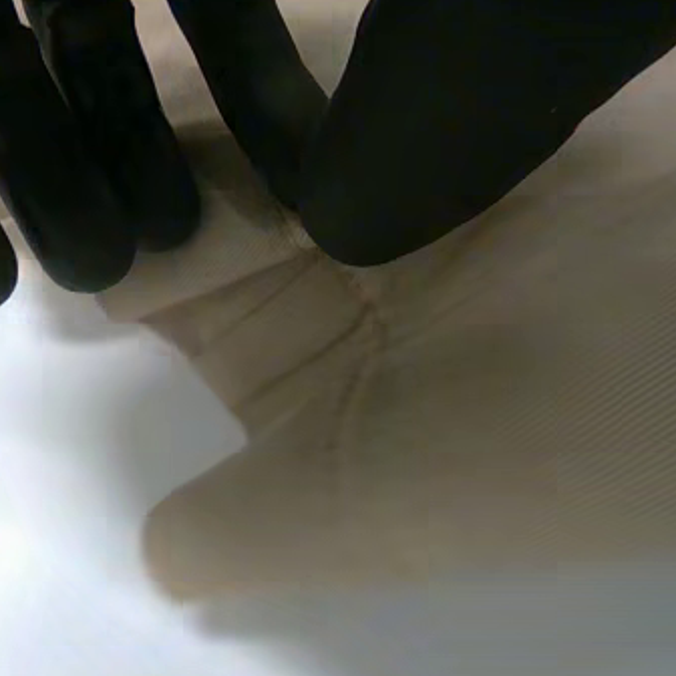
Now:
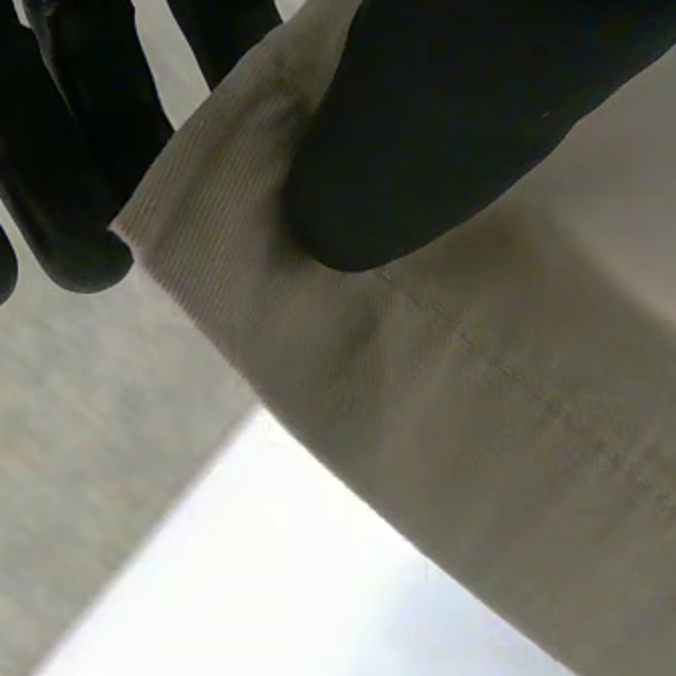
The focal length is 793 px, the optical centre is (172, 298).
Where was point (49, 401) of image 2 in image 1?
out of view
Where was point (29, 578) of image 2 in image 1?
out of view
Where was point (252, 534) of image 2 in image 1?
out of view
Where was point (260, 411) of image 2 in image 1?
out of view
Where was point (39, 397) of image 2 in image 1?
out of view
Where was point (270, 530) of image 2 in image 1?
out of view
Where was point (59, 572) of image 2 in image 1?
out of view
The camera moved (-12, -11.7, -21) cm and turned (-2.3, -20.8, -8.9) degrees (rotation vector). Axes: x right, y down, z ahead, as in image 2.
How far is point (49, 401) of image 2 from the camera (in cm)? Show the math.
Same point in image 1: out of view, so can't triangulate
Depth by eye ≈ 70.3 cm
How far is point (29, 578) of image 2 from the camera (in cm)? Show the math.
Same point in image 1: out of view, so can't triangulate
Depth by eye ≈ 71.5 cm
